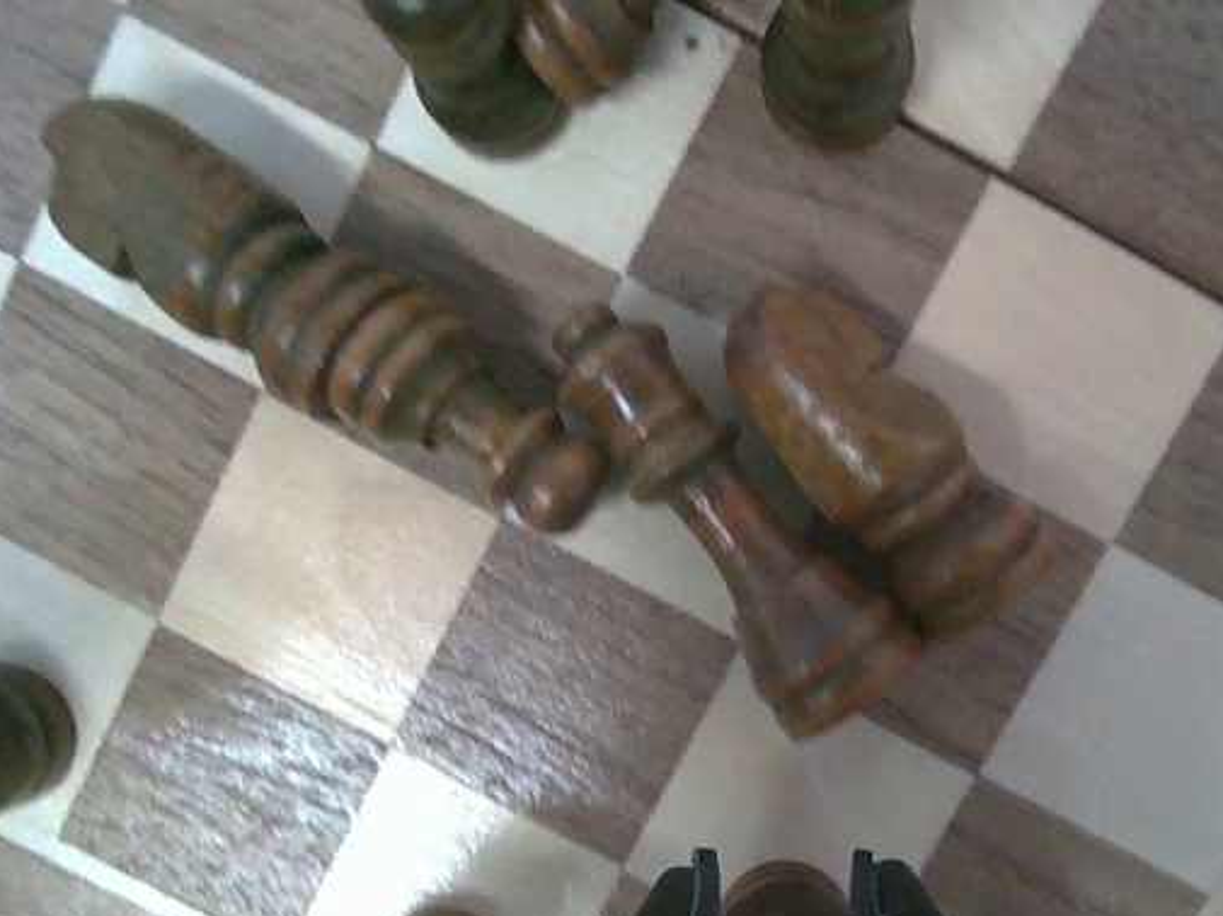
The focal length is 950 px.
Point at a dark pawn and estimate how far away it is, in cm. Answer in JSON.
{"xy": [839, 59], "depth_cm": 8.2}
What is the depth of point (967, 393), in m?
0.103
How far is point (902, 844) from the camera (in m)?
0.109
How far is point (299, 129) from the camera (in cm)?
10.2
